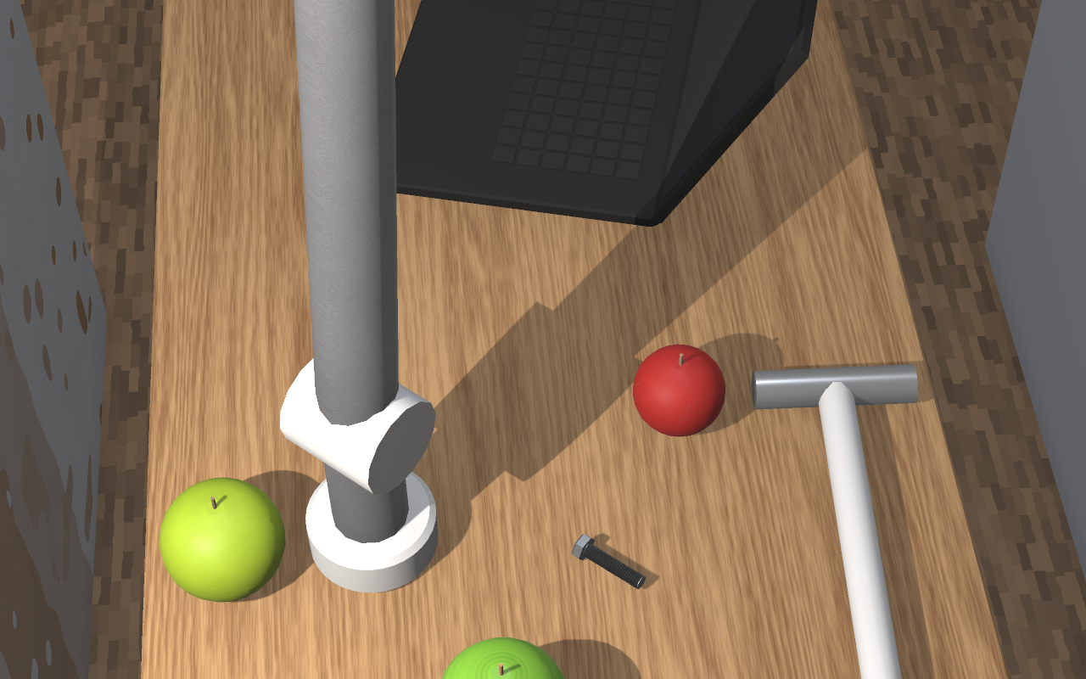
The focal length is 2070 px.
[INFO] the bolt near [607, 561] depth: 4.4 ft
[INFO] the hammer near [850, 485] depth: 4.4 ft
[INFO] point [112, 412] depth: 7.5 ft
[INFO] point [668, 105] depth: 5.2 ft
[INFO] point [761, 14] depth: 4.9 ft
